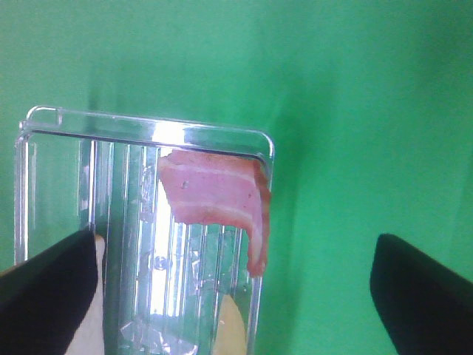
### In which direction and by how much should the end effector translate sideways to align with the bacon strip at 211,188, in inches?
left: 0.5 in

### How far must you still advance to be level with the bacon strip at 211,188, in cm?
9.7 cm

